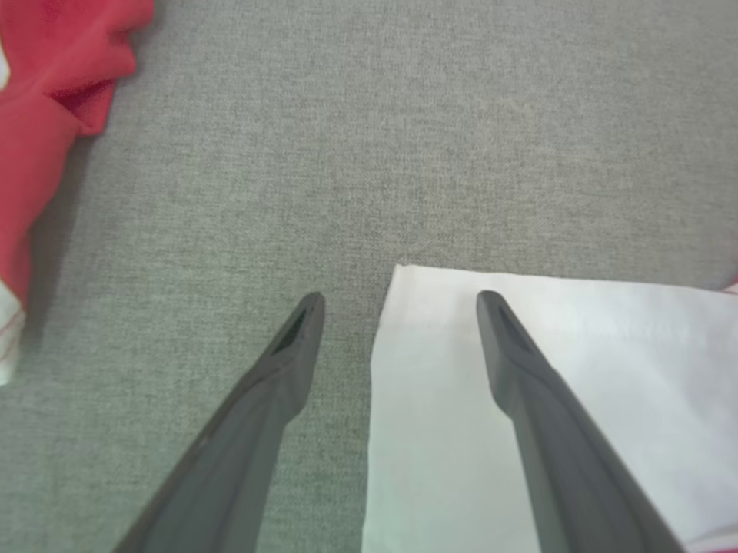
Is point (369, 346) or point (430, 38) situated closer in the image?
point (369, 346)

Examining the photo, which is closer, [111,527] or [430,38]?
[111,527]

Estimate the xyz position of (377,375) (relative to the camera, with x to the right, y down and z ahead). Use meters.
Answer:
(0.003, 0.031, 0.116)

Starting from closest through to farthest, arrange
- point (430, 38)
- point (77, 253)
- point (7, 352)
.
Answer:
point (7, 352), point (77, 253), point (430, 38)

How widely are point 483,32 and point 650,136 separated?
0.08 m

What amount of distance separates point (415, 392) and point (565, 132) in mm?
113

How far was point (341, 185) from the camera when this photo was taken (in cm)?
13.3

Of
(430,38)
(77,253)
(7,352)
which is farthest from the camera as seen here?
(430,38)

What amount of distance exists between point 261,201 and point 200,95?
5.1cm

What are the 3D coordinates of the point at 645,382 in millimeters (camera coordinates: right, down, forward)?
(85, 33, 107)

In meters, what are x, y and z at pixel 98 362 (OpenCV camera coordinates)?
(-0.084, 0.027, 0.119)

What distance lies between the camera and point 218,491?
0.200 feet

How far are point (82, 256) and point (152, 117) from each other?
55 mm

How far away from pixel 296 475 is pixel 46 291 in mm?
100

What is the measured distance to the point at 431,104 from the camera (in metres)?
0.14

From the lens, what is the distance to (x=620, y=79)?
14.9 cm

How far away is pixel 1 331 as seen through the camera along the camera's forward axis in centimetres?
10.5

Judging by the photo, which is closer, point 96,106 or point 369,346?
point 369,346

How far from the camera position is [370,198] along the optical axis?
132 millimetres

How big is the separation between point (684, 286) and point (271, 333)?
0.467 feet

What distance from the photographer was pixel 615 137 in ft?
0.46

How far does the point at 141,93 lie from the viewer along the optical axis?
14.6 cm

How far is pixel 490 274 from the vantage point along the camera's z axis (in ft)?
0.40
